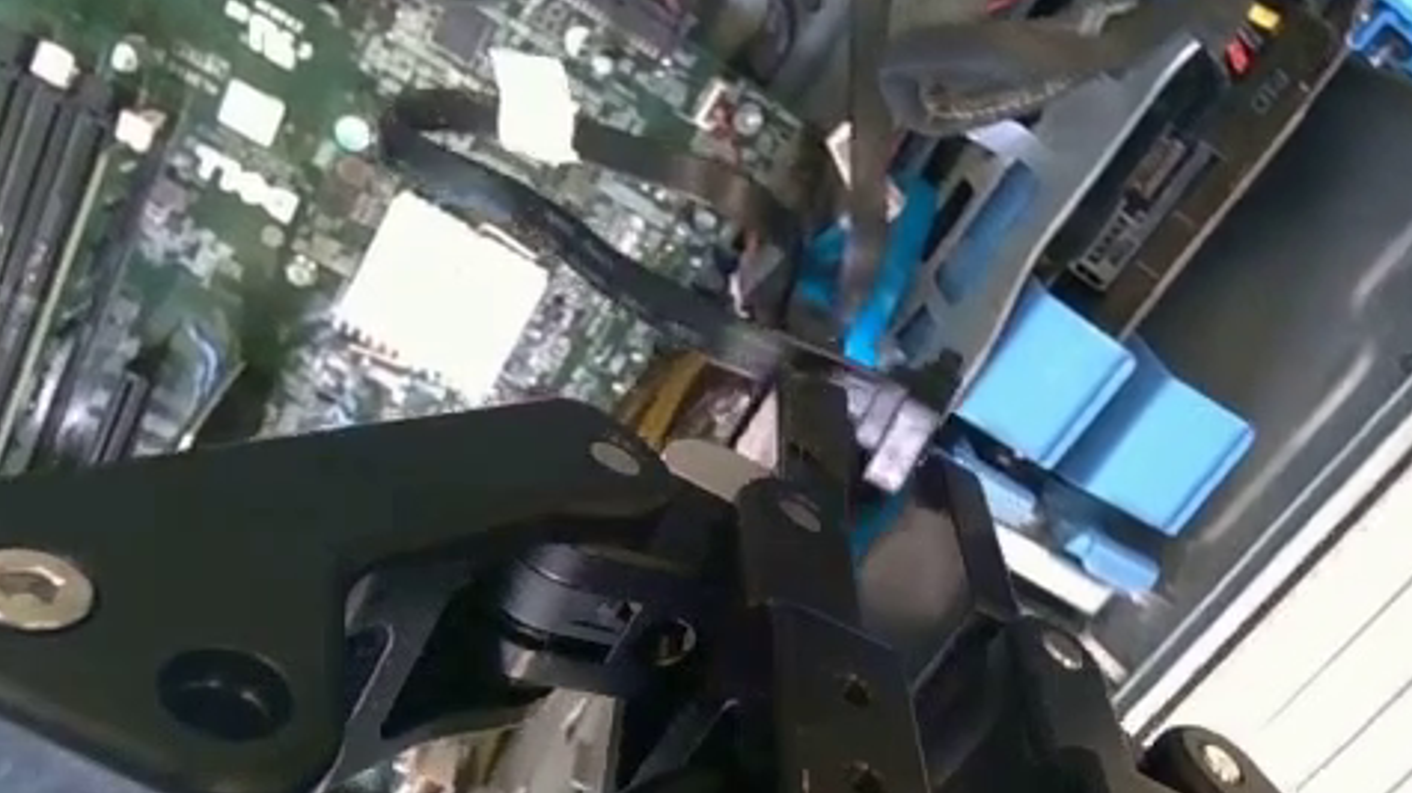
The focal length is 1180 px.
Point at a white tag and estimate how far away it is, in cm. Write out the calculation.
Position in the image: (533, 84)
Edges: (535, 54), (535, 158)
Size in the image = 158 - 54 = 104 px
Physical size: about 2.5 cm
Distance from the camera = focal length * physical size / size in the image = 1180 * 2.5 / 104 = 28.4 cm
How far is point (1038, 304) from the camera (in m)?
0.201
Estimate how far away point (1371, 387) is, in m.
0.221
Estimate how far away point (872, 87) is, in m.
0.211
